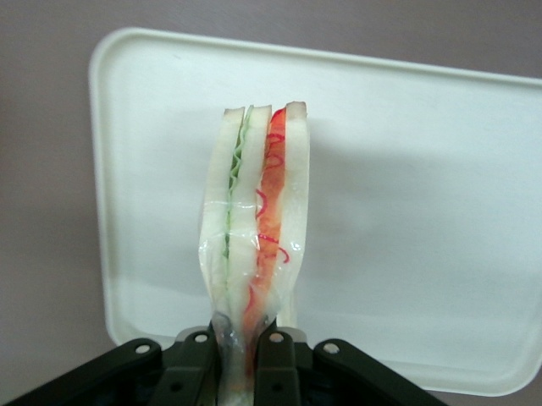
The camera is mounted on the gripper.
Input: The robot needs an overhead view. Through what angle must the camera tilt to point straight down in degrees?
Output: around 19 deg
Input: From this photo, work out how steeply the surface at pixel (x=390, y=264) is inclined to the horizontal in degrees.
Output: around 1 deg
